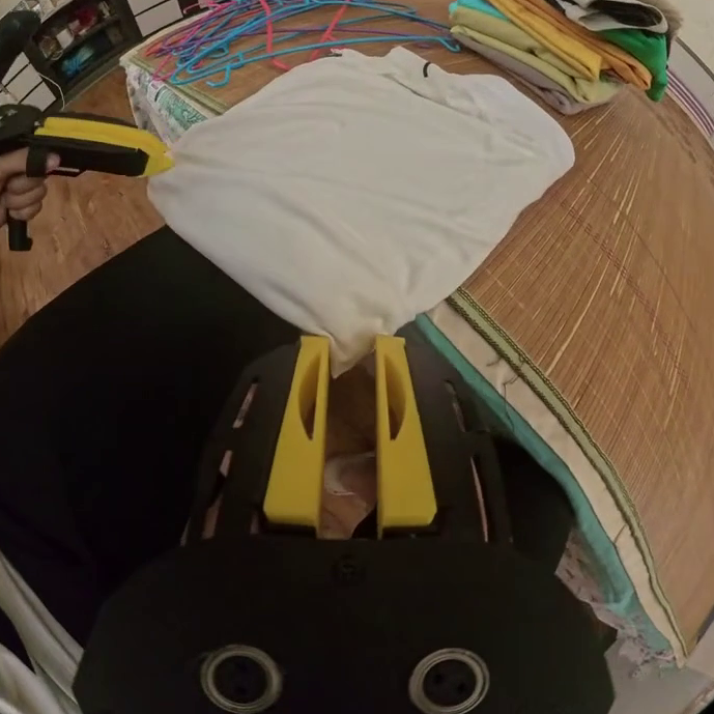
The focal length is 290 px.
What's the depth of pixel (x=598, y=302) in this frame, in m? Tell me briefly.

Pixel (x=598, y=302) sits 0.213m from the camera.

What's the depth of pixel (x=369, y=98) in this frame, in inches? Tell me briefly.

The z-distance from the camera to pixel (x=369, y=98) is 7.7in.

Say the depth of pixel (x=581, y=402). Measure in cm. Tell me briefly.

In camera coordinates, pixel (x=581, y=402) has a depth of 19.4cm.

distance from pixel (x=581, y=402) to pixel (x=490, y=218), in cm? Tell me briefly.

Pixel (x=490, y=218) lies at a distance from pixel (x=581, y=402) of about 16.2cm.

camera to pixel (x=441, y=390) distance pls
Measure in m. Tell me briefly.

Seen from the camera, pixel (x=441, y=390) lies at a depth of 0.091m.

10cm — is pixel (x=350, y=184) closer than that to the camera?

no

